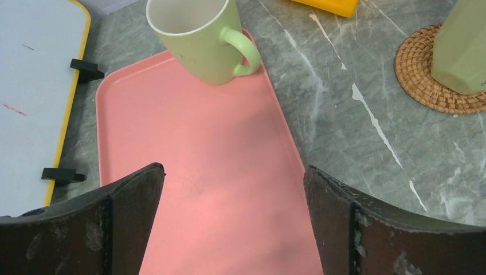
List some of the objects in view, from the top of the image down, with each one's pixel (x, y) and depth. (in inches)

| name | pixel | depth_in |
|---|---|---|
| light green mug | [206, 37] | 8.4 |
| white board | [39, 40] | 12.4 |
| woven rattan coaster | [413, 58] | 10.2 |
| pink tray | [233, 201] | 10.0 |

